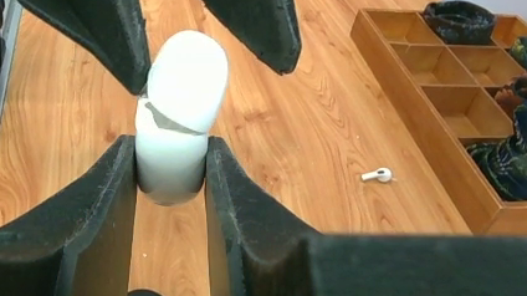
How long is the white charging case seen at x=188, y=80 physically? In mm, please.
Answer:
49
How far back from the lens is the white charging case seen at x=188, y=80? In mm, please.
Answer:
130
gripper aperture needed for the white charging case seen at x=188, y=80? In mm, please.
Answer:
21
